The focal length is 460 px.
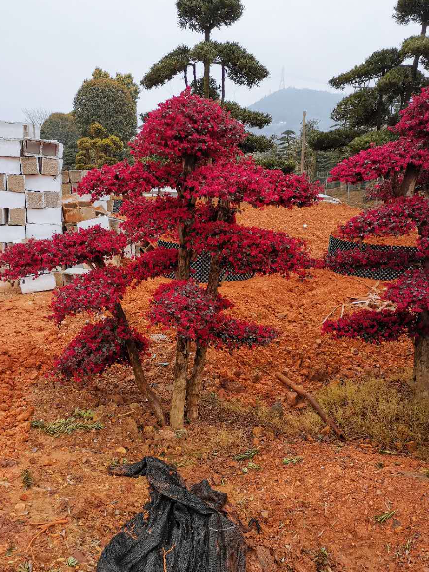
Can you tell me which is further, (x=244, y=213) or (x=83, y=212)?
(x=244, y=213)

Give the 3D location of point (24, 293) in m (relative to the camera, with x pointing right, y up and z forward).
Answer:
(-4.07, -0.15, 9.78)

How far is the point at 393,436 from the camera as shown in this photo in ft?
16.0

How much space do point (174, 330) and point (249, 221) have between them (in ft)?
24.2

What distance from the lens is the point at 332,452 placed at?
4.53 m

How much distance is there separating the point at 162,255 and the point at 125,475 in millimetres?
2139

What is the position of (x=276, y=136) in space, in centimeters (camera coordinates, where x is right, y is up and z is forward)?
(326, 789, 2500)

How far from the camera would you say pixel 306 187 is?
3868 mm

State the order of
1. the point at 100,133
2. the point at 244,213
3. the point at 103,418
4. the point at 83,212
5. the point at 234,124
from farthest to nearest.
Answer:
the point at 100,133, the point at 244,213, the point at 83,212, the point at 103,418, the point at 234,124

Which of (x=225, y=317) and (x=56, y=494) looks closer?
(x=56, y=494)

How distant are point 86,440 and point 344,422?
111 inches

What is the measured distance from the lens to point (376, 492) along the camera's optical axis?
3741 millimetres

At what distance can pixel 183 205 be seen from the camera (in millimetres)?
4398

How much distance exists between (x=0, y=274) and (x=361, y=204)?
20372mm

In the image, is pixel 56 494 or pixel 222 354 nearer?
pixel 56 494

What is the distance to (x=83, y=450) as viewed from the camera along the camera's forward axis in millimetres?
4379

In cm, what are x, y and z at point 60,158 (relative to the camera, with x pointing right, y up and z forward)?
(-332, 275, 998)

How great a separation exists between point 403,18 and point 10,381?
1565cm

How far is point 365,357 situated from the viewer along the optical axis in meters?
6.90

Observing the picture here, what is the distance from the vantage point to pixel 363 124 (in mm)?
16263

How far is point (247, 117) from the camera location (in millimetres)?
14132

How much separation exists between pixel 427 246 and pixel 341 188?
2797 centimetres

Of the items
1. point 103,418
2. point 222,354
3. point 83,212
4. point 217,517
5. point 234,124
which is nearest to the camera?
point 217,517
